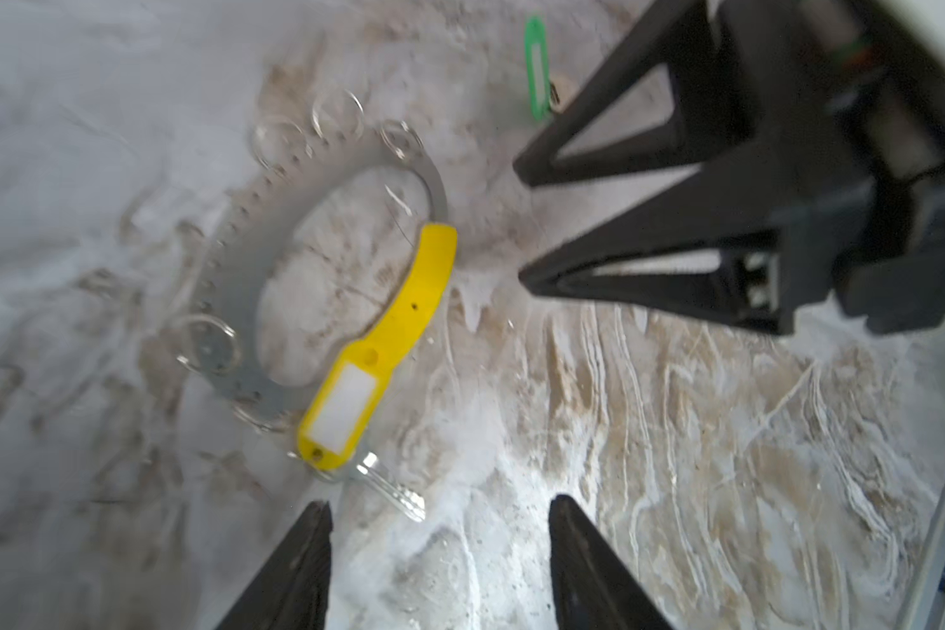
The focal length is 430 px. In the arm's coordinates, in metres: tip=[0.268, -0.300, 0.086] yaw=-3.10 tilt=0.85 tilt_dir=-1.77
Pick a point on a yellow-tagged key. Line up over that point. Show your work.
Yellow-tagged key: pixel (393, 491)
Going straight down, the gripper lands at: (377, 495)
Gap right in the image: about 0.007 m
Gap up in the image: about 0.001 m
Image right, in the arm's axes = (cos(yaw), sin(yaw)) = (cos(-3.10), sin(-3.10)) = (-0.999, -0.042)
Image up, in the arm's axes = (-sin(yaw), cos(yaw)) = (0.042, -0.999)
Move = gap right * image right + gap up * image up = 0.007 * (-0.999, -0.042) + 0.001 * (0.042, -0.999) = (-0.007, -0.001) m
Target = tip + move = (0.268, -0.300) + (-0.007, -0.001) = (0.261, -0.301) m
Distance to move = sqrt((-0.007)^2 + (-0.001)^2) = 0.007 m
Already lined up (within 0.02 m)? 0.007 < 0.02, so yes
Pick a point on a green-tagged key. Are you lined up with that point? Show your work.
Green-tagged key: pixel (536, 65)
Going straight down, the gripper lands at: (377, 495)
Gap right in the image: about 0.072 m
Gap up in the image: about 0.193 m
Image right, in the arm's axes = (cos(yaw), sin(yaw)) = (cos(-3.10), sin(-3.10)) = (-0.999, -0.042)
Image up, in the arm's axes = (-sin(yaw), cos(yaw)) = (0.042, -0.999)
Move = gap right * image right + gap up * image up = 0.072 * (-0.999, -0.042) + 0.193 * (0.042, -0.999) = (-0.064, -0.196) m
Target = tip + move = (0.268, -0.300) + (-0.064, -0.196) = (0.204, -0.496) m
Distance to move = sqrt((-0.064)^2 + (-0.196)^2) = 0.206 m
Lined up (within 0.02 m)? 0.206 >= 0.02, so no
